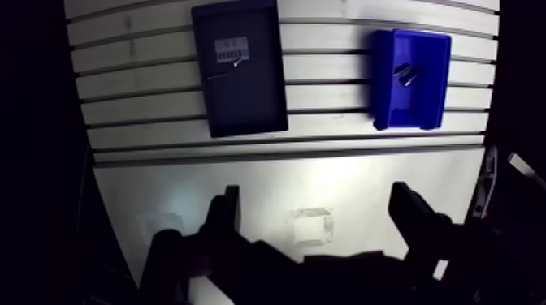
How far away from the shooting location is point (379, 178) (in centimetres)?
55.4

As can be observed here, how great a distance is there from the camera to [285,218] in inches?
23.27

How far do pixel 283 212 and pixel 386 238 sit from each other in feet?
0.79

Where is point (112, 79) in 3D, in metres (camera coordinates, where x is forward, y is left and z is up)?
(0.481, 0.255, 0.132)

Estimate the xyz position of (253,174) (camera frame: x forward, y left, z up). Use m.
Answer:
(0.550, 0.014, -0.034)

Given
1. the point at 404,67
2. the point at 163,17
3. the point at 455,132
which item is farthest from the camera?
the point at 455,132

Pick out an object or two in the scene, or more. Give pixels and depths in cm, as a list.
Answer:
- desk (341, 180): 55.5 cm

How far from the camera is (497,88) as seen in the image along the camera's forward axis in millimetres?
1415

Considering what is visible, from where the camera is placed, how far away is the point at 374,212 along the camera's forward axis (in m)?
0.59

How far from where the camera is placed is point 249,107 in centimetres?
50.2

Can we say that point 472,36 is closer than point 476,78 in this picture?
Yes

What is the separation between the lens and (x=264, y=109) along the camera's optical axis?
50.3 centimetres

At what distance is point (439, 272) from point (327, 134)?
519mm

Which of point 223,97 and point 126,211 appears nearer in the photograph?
point 223,97

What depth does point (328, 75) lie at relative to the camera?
486mm

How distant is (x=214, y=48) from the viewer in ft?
1.51

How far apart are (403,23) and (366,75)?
115 mm

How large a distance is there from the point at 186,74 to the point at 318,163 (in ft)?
0.89
